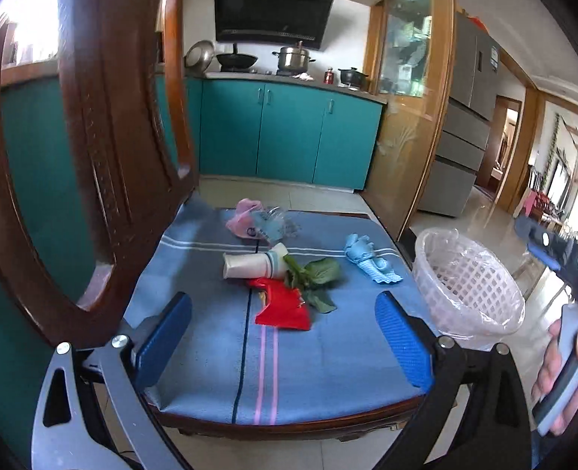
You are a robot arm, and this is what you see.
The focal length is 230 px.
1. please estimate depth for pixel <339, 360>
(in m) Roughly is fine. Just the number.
0.22
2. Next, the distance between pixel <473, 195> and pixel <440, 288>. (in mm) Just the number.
3748
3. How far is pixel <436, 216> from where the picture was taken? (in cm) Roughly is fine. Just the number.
173
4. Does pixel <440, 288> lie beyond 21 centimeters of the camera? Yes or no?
yes
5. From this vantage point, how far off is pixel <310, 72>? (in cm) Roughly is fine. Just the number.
158
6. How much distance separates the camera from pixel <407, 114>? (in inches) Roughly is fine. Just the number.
44
